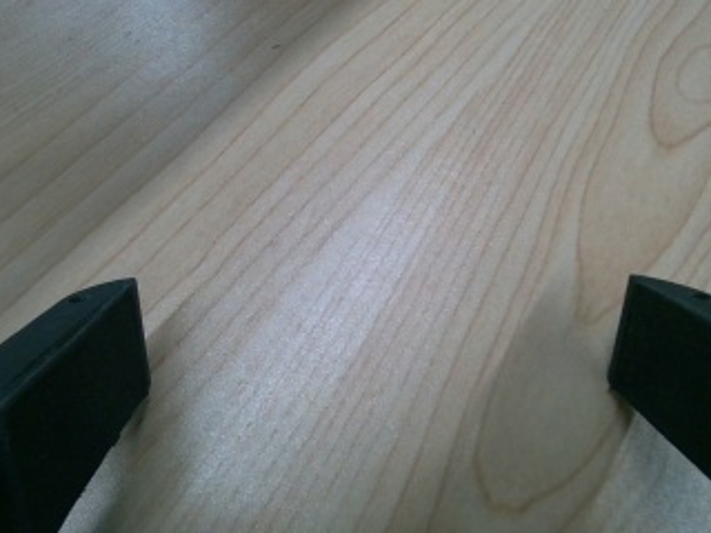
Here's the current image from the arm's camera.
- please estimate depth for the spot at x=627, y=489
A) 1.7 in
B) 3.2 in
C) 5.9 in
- B
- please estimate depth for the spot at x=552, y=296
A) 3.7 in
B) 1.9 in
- A
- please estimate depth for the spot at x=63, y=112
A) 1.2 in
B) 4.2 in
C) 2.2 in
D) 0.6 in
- B
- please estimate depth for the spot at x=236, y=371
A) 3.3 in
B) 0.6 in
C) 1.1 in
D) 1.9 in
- A
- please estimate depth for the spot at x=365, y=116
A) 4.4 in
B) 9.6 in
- A
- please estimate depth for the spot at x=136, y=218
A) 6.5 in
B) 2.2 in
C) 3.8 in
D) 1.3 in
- C
